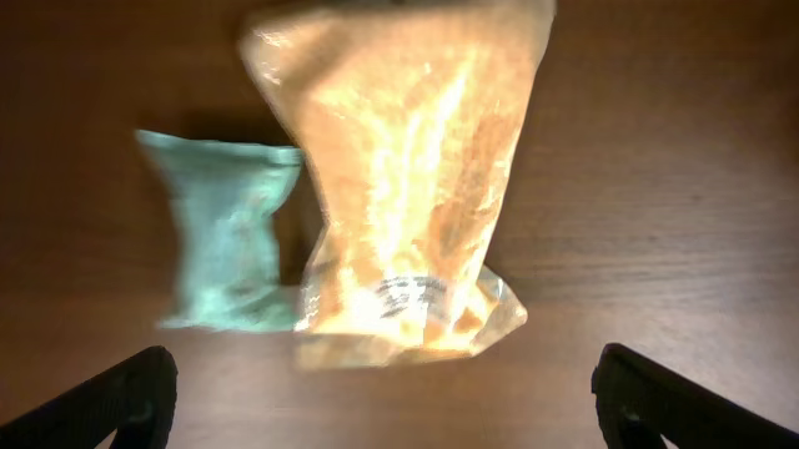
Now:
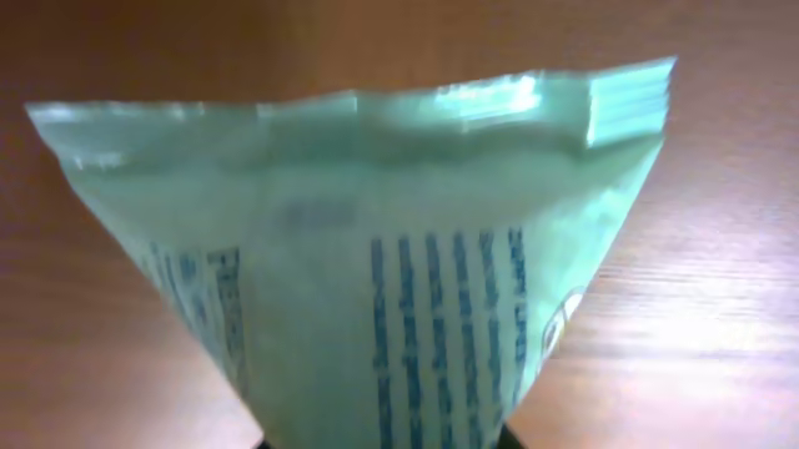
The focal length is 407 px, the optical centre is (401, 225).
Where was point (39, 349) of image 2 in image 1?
[60, 296]
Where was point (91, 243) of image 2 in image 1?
[93, 223]
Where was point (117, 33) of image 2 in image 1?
[110, 110]
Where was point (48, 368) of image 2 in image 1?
[64, 310]
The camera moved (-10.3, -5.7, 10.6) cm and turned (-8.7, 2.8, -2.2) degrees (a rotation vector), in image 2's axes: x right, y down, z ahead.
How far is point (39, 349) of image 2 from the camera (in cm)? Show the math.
In image 1: (60, 296)
Lens distortion: small
Corrected for the turn = (60, 296) rotated by (8.7, -2.8, 2.2) degrees = (28, 221)
Parallax in y = 221 - 349 = -128 px
Pixels from centre = 221 - 225 = -4 px
Depth = (focal length · move down - pixels from centre · move ahead) / parallax = (407 · (-5.7) - (-4) · 10.6) / (-128) = (-2319.9 - (-42.4)) / (-128) = -2277.5 / (-128) = 17.8 cm
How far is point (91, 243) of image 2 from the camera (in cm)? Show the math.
In image 1: (93, 223)
Lens distortion: small
Corrected for the turn = (93, 223) rotated by (8.7, -2.8, 2.2) degrees = (57, 146)
Parallax in y = 146 - 243 = -97 px
Pixels from centre = 146 - 225 = -79 px
Depth = (focal length · move down - pixels from centre · move ahead) / parallax = (407 · (-5.7) - (-79) · 10.6) / (-97) = (-2319.9 - (-837.4)) / (-97) = -1482.5 / (-97) = 15.3 cm
